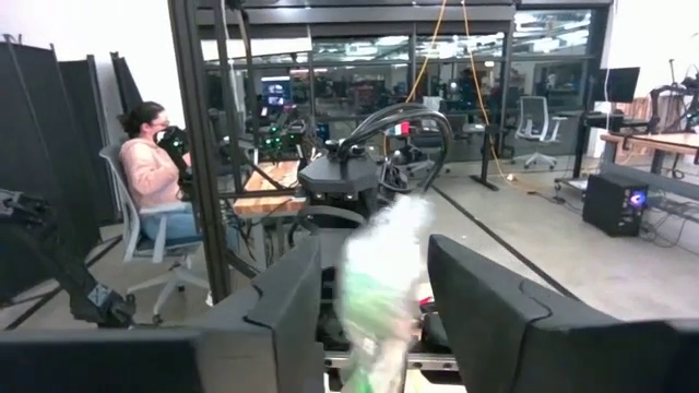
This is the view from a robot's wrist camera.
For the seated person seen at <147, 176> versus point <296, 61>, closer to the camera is the seated person seen at <147, 176>.
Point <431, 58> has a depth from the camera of 4.77 m.
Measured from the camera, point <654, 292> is 2.33 m away.
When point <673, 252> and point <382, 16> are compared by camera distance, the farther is point <382, 16>.
